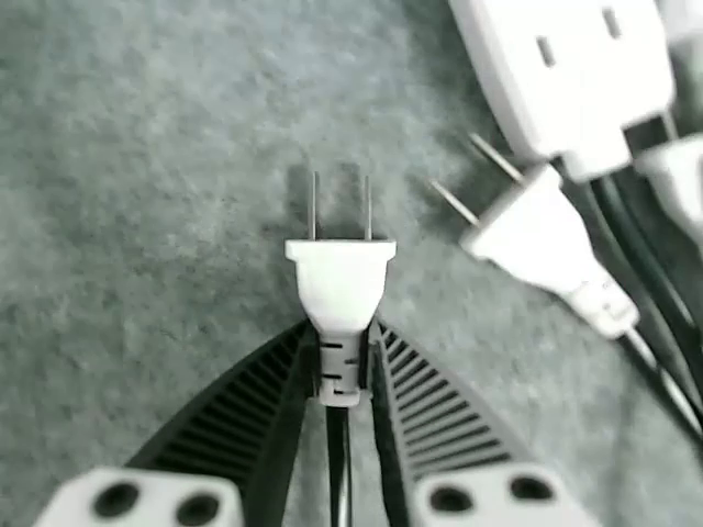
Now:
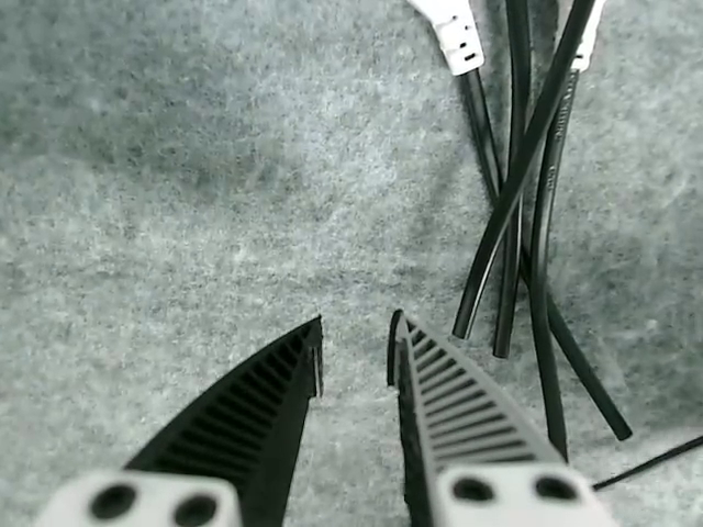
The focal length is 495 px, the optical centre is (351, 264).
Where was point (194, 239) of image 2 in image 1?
out of view
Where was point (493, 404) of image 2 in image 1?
on the gripper
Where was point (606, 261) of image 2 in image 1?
out of view
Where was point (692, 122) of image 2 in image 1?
out of view
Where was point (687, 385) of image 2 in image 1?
out of view
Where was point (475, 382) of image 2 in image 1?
on the gripper
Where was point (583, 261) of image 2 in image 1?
out of view
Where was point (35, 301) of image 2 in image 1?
out of view
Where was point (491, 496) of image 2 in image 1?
on the gripper
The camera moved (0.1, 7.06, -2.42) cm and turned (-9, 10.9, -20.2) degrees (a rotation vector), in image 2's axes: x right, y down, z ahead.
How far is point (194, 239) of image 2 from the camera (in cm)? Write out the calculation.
In image 1: out of view, so can't triangulate
Depth: about 15.7 cm
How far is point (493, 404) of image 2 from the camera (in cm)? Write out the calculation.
In image 1: it moves with the camera, so can't triangulate
Depth: about 9.2 cm
